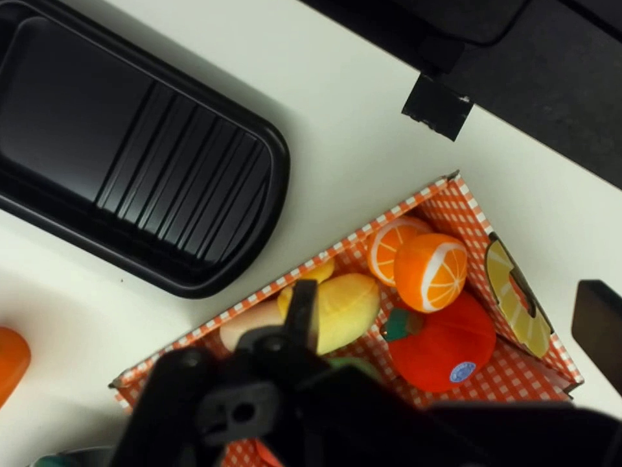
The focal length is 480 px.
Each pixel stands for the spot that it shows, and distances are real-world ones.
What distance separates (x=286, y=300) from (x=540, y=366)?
7.46 inches

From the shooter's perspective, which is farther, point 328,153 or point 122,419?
point 122,419

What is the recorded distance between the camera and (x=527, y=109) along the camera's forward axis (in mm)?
1071

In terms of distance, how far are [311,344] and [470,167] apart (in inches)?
11.28

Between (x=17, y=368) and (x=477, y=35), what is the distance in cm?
102.2

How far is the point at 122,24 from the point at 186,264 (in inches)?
7.28

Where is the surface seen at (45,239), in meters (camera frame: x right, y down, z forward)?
(-0.210, 0.005, 0.399)

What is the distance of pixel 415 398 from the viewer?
1.229 feet

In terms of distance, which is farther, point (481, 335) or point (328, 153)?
point (328, 153)

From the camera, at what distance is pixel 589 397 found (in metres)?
0.413

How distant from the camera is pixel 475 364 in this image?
0.326 meters

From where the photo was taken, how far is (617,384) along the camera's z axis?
127 mm

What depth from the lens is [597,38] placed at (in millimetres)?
1039

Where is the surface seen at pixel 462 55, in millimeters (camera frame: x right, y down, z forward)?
(342, -403, 1051)

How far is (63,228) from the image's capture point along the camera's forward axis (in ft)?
1.242

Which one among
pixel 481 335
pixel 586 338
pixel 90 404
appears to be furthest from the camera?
pixel 90 404

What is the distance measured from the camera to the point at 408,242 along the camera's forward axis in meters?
0.315
